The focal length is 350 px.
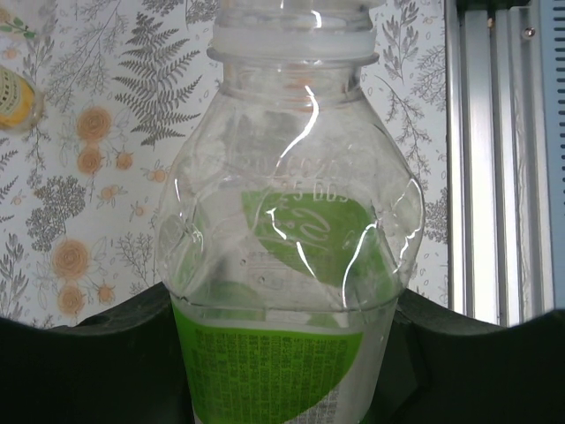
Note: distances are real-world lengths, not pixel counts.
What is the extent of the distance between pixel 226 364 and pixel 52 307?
366 mm

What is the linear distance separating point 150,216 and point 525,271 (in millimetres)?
366

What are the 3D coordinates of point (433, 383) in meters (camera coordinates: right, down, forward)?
(0.028, 0.031, 0.062)

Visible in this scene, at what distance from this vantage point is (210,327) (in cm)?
6.8

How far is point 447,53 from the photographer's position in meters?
0.351

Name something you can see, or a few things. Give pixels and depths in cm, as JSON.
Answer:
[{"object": "white-green label", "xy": [265, 371], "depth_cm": 7.0}, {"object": "yellow bottle", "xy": [13, 88], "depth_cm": 34.3}]

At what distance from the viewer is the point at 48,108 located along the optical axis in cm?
38.3

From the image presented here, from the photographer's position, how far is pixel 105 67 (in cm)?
38.3

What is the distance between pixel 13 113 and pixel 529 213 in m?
0.521

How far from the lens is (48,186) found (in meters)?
0.371

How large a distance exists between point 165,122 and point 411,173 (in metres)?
0.260

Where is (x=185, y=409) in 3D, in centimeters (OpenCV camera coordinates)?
(-2.4, 5.0, 8.7)

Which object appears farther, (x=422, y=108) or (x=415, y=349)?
(x=422, y=108)

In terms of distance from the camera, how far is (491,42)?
0.349 m

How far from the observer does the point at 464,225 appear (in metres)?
0.328

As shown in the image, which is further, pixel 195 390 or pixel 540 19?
pixel 540 19

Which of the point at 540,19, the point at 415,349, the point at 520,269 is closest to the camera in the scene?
the point at 415,349

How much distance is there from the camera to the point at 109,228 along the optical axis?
0.359 metres
